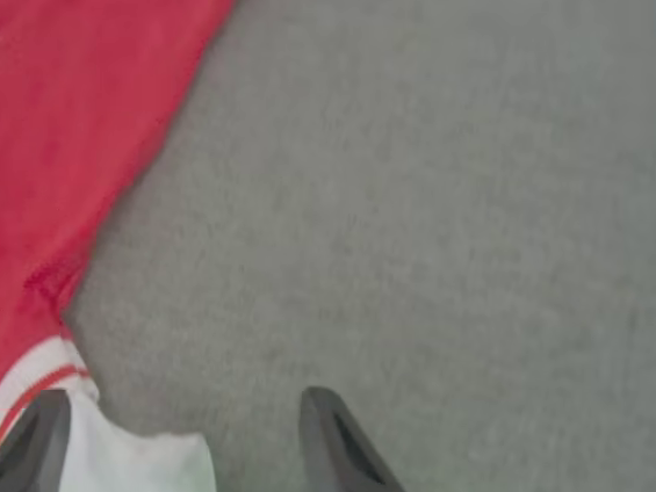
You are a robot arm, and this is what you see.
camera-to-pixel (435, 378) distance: 7 inches
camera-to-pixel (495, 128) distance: 10 inches
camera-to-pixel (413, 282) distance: 8 inches
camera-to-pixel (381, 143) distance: 9 inches
